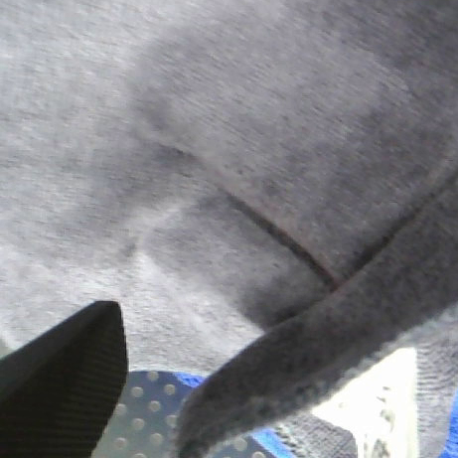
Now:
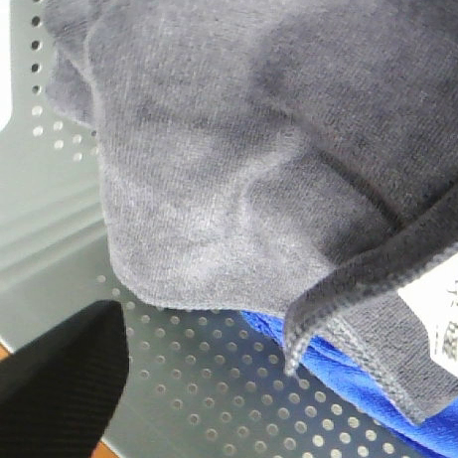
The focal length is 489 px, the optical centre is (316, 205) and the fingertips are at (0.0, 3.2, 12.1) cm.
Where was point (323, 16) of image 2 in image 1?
[214, 29]
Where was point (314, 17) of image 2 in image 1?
[203, 30]
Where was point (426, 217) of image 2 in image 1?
[354, 284]
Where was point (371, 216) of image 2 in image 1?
[296, 270]
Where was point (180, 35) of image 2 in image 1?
[24, 57]
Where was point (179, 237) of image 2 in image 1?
[61, 302]
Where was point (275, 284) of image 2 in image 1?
[195, 341]
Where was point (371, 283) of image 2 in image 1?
[271, 394]
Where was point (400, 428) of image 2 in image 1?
out of view
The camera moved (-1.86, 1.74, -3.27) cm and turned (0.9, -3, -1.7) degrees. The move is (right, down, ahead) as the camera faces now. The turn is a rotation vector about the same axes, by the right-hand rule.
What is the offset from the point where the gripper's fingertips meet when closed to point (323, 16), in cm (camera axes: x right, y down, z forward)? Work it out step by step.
Match in image 1: (214, 29)
Lens distortion: small
Corrected for the turn = (214, 29) rotated by (-0.9, 3, 1.7) degrees = (246, 37)
Disparity in x = 246 - 323 = -77 px
Pixels from centre = 246 - 316 = -70 px
Depth = (focal length × move right - pixels from centre × move ahead) / disparity = (489 × (-1.86) - (-70) × (-3.27)) / (-77) = (-909.54 - 228.9) / (-77) = -1138.44 / (-77) = 14.8 cm
Right of the camera = (x - centre x) × depth / focal length = (323 - 316) × 14.8 / 489 = 0.2 cm
Down from the camera = (y - centre y) × depth / focal length = (16 - 205) × 14.8 / 489 = -5.7 cm
Offset = (right, down, depth) - fingertips = (0.2, -5.7, 14.8) - (0.0, 3.2, 12.1) = (0.2, -8.9, 2.7) cm
Between the fingers? no
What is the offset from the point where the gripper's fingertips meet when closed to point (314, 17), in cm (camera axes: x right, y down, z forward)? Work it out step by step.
Match in image 1: (203, 30)
Lens distortion: small
Corrected for the turn = (203, 30) rotated by (-0.9, 3, 1.7) degrees = (235, 38)
Disparity in x = 235 - 314 = -79 px
Pixels from centre = 235 - 316 = -81 px
Depth = (focal length × move right - pixels from centre × move ahead) / disparity = (489 × (-1.86) - (-81) × (-3.27)) / (-79) = (-909.54 - 264.87) / (-79) = -1174.41 / (-79) = 14.9 cm
Right of the camera = (x - centre x) × depth / focal length = (314 - 316) × 14.9 / 489 = -0.1 cm
Down from the camera = (y - centre y) × depth / focal length = (17 - 205) × 14.9 / 489 = -5.7 cm
Offset = (right, down, depth) - fingertips = (-0.1, -5.7, 14.9) - (0.0, 3.2, 12.1) = (-0.1, -8.9, 2.8) cm
Between the fingers? no
